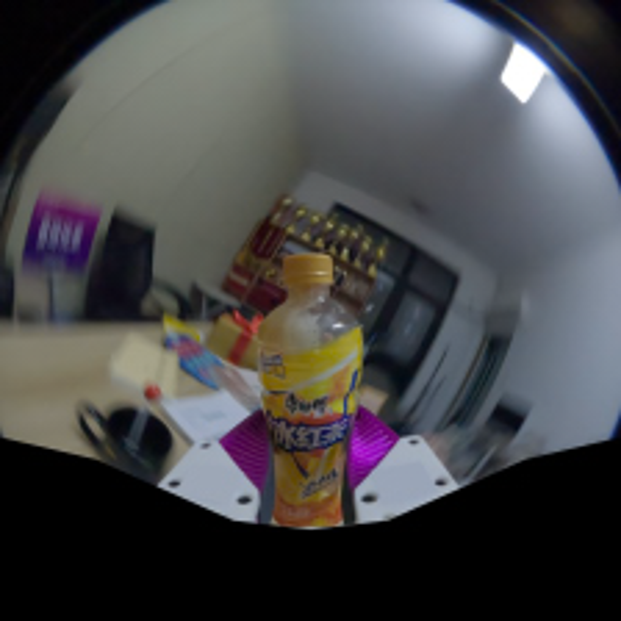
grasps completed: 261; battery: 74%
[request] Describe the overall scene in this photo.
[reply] A wide-angle view shows an indoor room that looks tilted, with pale walls and a bright ceiling light. A capped plastic bottle with a colourful label stands upright in front, between white and purple gripper parts. Behind it are a light-coloured desk with a dark mug and papers, and shelves lined with bottles or similar items.
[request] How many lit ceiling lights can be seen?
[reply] There is one lit ceiling light.
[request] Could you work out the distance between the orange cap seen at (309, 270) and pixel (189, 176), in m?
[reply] 2.08
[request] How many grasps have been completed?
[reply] 261 grasps
